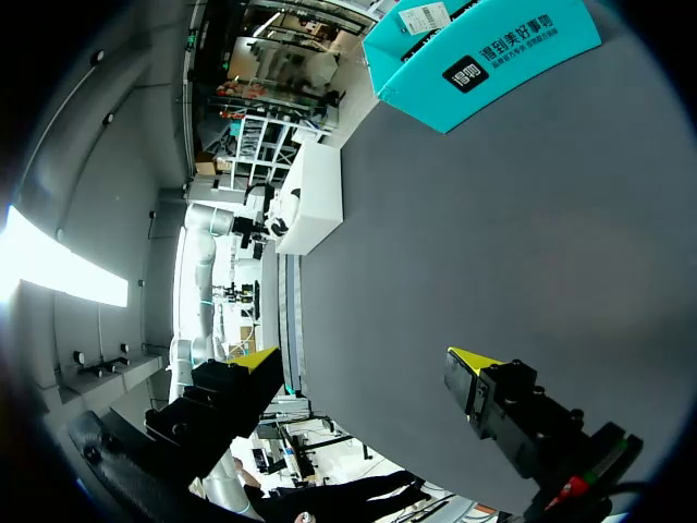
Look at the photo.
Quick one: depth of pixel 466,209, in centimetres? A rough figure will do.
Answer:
33
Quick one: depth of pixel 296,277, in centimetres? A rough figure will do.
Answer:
111
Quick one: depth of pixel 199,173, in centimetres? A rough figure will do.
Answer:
403
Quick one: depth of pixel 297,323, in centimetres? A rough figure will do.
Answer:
109
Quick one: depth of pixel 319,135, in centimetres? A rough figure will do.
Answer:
322
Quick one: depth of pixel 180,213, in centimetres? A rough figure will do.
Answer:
373
